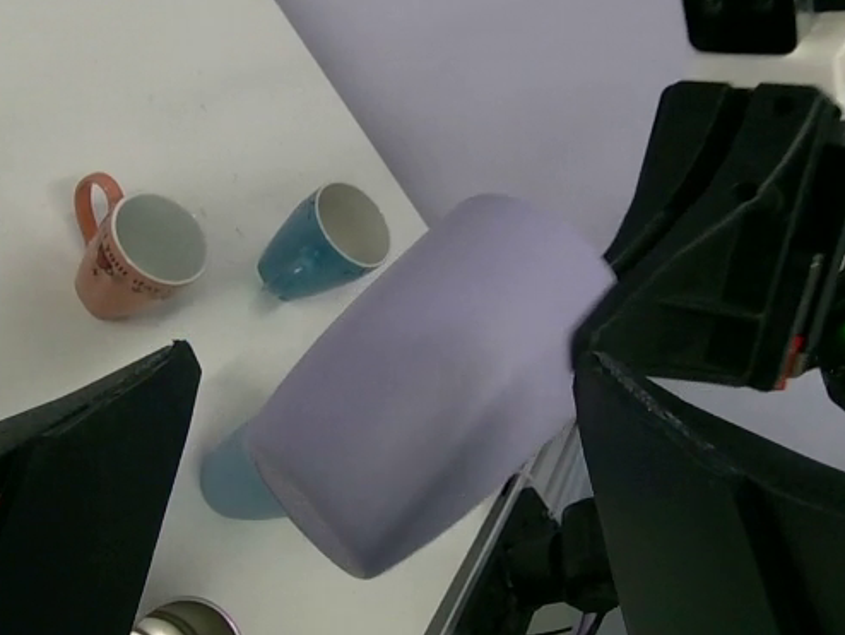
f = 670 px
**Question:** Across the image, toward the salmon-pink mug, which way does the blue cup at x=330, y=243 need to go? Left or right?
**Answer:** Left

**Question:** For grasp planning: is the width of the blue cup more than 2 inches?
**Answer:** Yes

